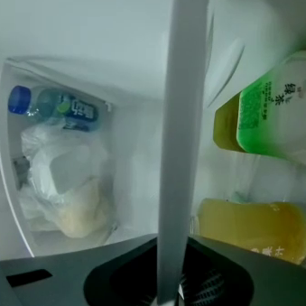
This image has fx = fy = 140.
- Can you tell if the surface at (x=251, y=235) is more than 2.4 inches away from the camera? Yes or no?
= yes
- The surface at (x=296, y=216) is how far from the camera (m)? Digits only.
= 0.106
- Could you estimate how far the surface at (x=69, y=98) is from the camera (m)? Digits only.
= 0.231
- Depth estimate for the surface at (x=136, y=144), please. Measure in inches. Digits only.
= 15.2
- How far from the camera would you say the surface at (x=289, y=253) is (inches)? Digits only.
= 3.3
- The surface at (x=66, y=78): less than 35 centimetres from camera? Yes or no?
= yes
